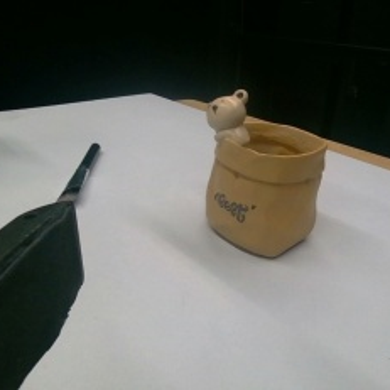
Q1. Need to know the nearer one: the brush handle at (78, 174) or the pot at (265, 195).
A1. the pot

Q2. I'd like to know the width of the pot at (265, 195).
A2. 7.8 centimeters

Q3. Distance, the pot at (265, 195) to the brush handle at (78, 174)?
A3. 19.8 centimeters

